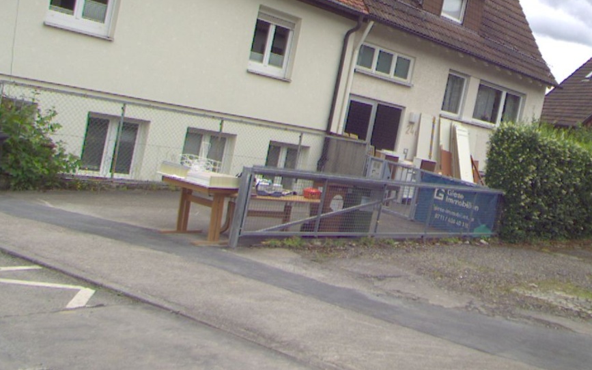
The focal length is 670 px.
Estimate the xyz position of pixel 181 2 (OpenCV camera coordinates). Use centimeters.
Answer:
(-225, -355, 1397)

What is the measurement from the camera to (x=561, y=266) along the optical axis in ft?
34.3

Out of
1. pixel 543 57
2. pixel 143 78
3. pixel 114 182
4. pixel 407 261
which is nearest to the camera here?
pixel 407 261

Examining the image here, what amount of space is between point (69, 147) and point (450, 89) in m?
11.4

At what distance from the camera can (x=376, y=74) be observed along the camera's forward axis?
17.9 m

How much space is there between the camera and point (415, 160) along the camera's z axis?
1755 centimetres

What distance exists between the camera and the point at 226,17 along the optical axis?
48.1 ft

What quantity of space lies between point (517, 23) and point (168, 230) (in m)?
18.1

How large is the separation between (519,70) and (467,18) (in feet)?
8.35

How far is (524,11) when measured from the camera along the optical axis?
24000mm

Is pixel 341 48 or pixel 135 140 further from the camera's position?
pixel 341 48

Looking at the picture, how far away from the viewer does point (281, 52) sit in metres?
19.0

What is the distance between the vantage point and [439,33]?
1869cm

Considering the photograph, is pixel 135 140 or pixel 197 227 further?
pixel 135 140

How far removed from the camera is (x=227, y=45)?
48.6 feet

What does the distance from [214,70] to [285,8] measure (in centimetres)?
224

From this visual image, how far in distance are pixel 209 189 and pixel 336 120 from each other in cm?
926

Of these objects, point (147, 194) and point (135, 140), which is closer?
point (147, 194)

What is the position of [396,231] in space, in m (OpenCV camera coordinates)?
(1.83, 0.81, 12.15)

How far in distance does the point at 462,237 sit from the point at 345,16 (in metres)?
7.20

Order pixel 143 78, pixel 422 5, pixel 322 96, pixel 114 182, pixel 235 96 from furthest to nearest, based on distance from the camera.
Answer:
pixel 422 5
pixel 322 96
pixel 235 96
pixel 143 78
pixel 114 182

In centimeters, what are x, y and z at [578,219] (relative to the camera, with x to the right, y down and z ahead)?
(623, 76, 1420)

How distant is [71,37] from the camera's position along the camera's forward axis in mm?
12902
